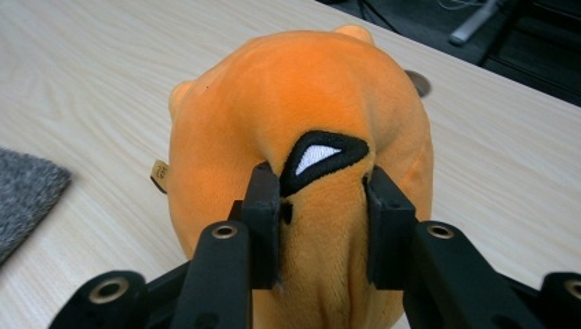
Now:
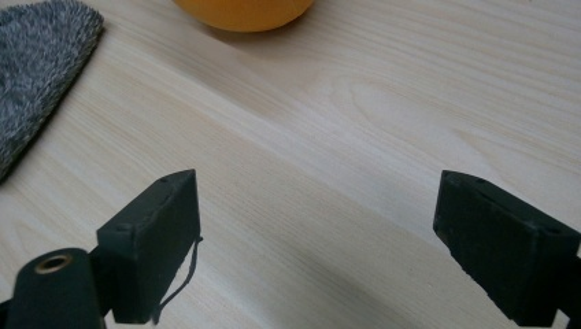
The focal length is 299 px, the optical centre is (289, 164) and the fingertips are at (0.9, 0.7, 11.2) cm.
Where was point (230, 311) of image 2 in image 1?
out of view
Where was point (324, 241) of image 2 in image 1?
out of view
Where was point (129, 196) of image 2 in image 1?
out of view
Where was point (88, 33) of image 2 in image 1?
[49, 193]
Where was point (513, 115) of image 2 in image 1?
out of view
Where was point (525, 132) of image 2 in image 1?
out of view
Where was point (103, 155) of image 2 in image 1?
out of view
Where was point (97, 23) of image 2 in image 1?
[63, 181]
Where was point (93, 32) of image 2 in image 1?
[56, 190]
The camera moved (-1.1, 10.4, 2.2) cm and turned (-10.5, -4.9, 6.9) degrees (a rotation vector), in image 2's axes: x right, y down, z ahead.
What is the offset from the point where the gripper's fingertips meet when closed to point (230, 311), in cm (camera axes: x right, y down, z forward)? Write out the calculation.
Match in image 1: out of view, so can't triangulate
Depth by eye ≈ 15.0 cm
Right of the camera = (x − centre x) × depth / focal length = (230 − 289) × 15.0 / 299 = -3.0 cm
Down from the camera = (y − centre y) × depth / focal length = (311 − 164) × 15.0 / 299 = 7.4 cm
Offset = (right, down, depth) − fingertips = (-3.0, 7.4, 15.0) − (0.9, 0.7, 11.2) = (-3.9, 6.7, 3.8) cm
Would closing now pinch that exact spot? no
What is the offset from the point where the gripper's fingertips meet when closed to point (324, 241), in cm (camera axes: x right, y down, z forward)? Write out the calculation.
Match in image 1: out of view, so can't triangulate
Depth by eye ≈ 15.9 cm
Right of the camera = (x − centre x) × depth / focal length = (324 − 289) × 15.9 / 299 = 1.9 cm
Down from the camera = (y − centre y) × depth / focal length = (241 − 164) × 15.9 / 299 = 4.1 cm
Offset = (right, down, depth) − fingertips = (1.9, 4.1, 15.9) − (0.9, 0.7, 11.2) = (1.0, 3.4, 4.7) cm
Would closing now pinch that exact spot? no
